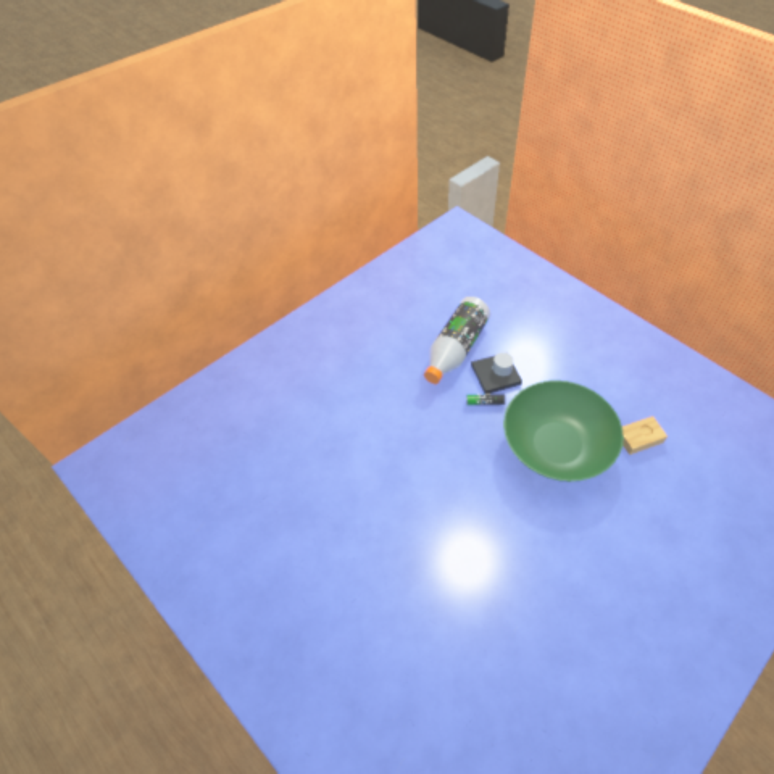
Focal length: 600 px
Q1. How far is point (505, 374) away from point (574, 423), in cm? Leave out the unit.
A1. 14.3

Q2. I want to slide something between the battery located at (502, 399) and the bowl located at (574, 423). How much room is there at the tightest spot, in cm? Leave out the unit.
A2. 3.0

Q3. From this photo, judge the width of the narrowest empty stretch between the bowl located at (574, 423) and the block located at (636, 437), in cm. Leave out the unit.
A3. 1.9

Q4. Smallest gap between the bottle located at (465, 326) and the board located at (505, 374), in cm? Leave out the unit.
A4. 1.3

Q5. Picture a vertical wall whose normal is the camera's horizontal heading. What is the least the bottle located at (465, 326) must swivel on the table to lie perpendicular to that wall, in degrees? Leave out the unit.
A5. 34

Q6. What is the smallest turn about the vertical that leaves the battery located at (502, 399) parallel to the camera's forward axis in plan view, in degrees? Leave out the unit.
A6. 85

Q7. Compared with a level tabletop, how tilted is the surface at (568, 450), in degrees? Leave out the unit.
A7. 0

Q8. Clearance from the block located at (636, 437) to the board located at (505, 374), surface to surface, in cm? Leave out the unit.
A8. 17.6

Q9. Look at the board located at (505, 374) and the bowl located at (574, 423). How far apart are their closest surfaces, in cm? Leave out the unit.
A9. 4.8

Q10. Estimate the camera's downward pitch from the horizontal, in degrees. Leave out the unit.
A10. 53

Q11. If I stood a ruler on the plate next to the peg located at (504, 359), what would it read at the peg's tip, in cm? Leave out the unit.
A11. 2.4

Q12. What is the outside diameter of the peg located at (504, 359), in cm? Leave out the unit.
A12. 3.4

